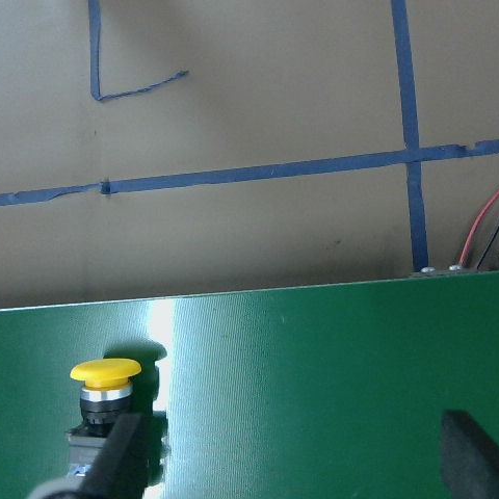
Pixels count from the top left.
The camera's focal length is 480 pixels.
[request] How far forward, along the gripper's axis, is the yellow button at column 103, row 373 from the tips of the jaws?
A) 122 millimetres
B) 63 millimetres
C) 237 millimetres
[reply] A
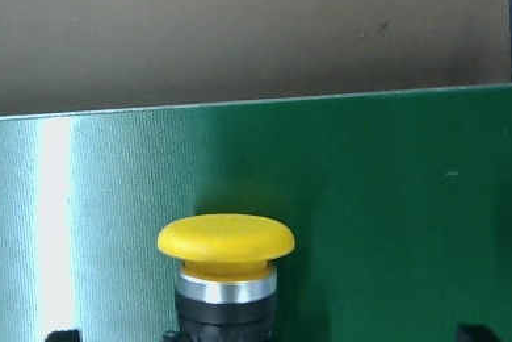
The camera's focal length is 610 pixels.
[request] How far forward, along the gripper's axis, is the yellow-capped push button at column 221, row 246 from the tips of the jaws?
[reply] 20 millimetres
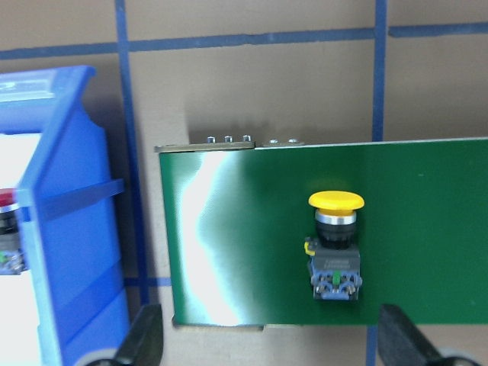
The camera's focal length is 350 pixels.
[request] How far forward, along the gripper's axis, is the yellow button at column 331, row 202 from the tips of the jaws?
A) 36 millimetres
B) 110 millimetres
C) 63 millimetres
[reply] B
